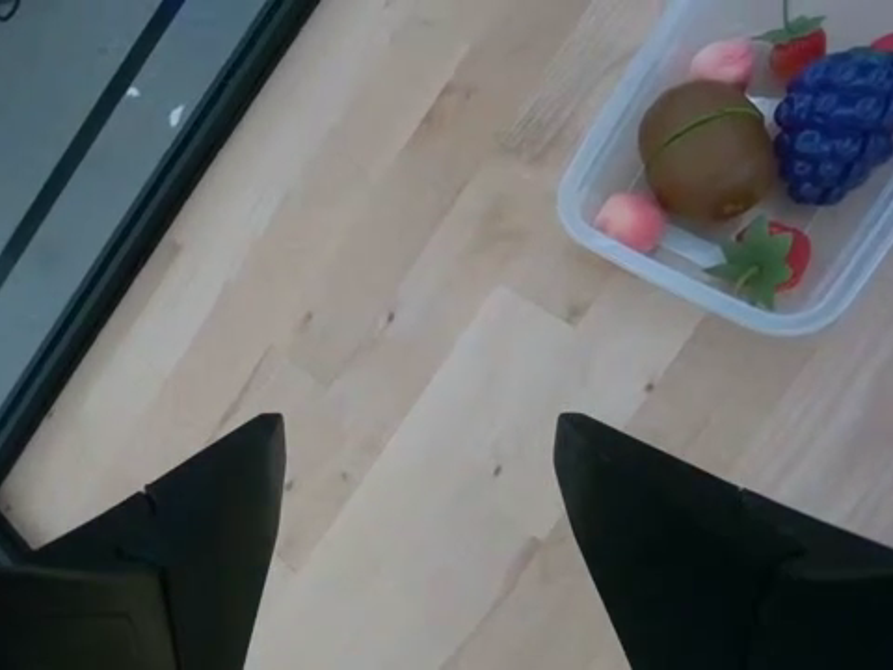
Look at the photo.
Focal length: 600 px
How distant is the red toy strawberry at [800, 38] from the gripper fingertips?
The gap is 0.294m.

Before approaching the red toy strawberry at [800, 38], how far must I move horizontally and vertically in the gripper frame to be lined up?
It's 0.186m right and 0.092m up.

